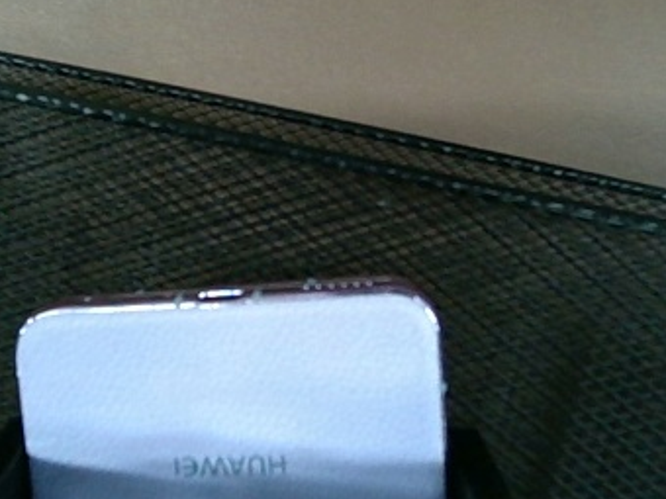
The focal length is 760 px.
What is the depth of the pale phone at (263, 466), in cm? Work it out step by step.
Physical span: about 6.9 cm
Edge pixels: (34, 479), (443, 457)
Apparent span = sqrt((443 - 34)^2 + (479 - 457)^2) = 410 px
Depth = focal length * physical span / apparent span = 760 * 6.9 / 410 = 12.8 cm
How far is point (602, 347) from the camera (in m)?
0.207
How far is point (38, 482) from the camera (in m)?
0.129
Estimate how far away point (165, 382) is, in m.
0.126
